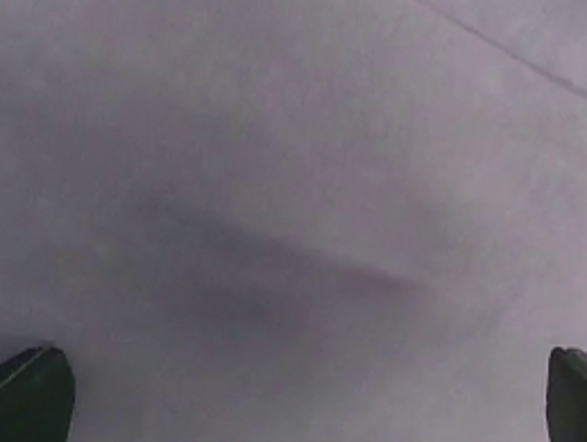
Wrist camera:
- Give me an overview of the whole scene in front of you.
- Nearly everything I can see is a plain, pale grey-lilac surface that looks like cloth, with a soft shadowy fold near the middle and a thin dark line crossing the upper right corner. My two dark gripper fingers poke in at the lower left and lower right. I don't see any separate object between them.
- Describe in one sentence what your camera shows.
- A pale, greyish-lilac surface that looks like soft fabric fills the view, with the tips of two dark gripper fingers at the bottom corners.
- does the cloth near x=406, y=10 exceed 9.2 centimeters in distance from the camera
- yes
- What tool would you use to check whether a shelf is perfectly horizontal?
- A spirit level
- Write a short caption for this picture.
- Dark gripper fingers over pale fabric-like surface
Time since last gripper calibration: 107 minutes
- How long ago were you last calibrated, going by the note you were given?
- 107 minutes ago
